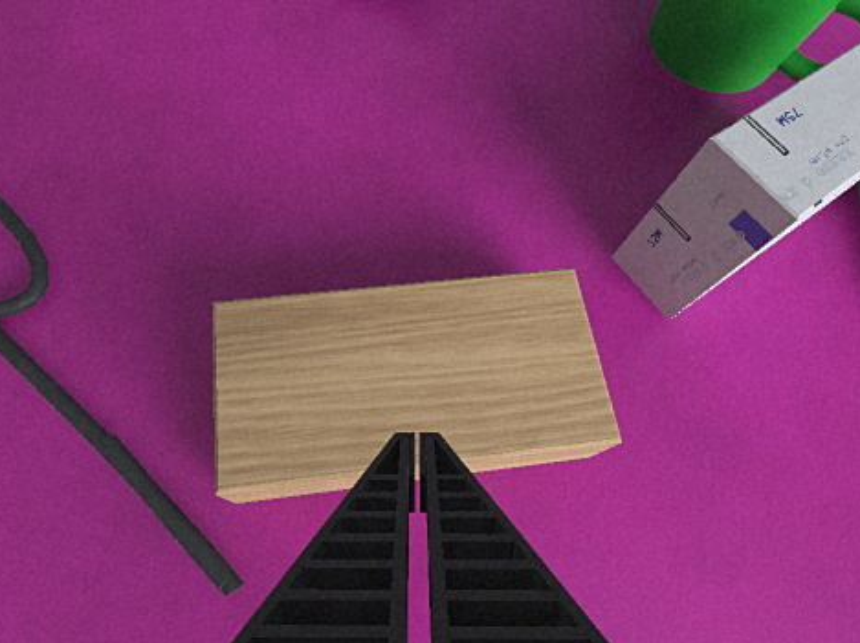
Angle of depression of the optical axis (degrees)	67
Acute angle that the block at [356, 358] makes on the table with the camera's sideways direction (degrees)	9
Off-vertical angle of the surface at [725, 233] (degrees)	0
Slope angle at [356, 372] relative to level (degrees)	0
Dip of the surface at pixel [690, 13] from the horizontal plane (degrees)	86
